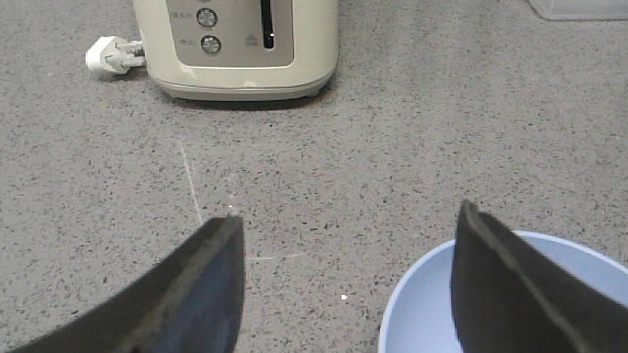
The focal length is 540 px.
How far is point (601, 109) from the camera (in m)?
0.438
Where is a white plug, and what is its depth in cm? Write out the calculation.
Position in the image: (114, 55)
Endpoints: (115, 36), (115, 73)
Apparent size = 73 - 36 = 37 px
Real size ≈ 3.1 cm
Distance = focal length · real size / apparent size = 540 · 3.1 / 37 = 45.2 cm
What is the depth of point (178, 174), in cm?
36.6
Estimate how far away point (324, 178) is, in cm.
36.8
